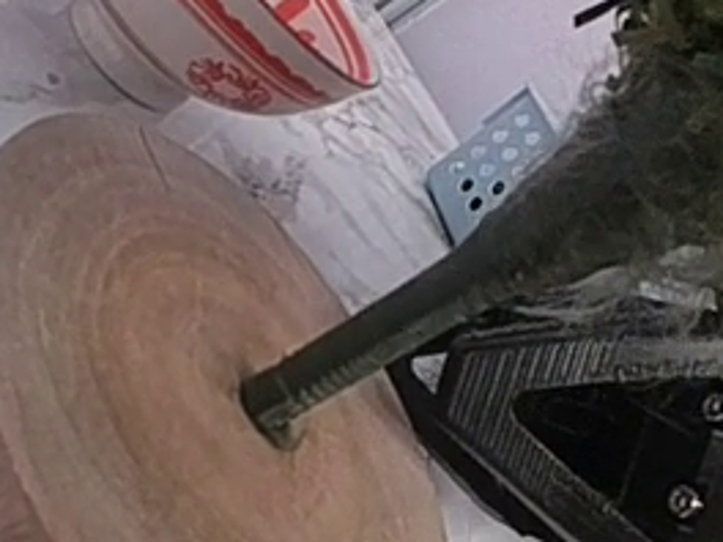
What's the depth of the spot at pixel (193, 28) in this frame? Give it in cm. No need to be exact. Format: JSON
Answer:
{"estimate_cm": 23}
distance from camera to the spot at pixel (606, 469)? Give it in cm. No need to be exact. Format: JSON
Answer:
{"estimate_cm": 19}
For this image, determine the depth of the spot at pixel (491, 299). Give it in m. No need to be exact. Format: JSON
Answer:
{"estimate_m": 0.12}
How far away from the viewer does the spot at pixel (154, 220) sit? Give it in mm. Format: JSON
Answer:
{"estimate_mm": 138}
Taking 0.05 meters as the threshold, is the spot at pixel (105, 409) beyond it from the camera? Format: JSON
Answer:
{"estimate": true}
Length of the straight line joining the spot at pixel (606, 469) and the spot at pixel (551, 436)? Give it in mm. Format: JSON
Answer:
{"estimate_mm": 17}
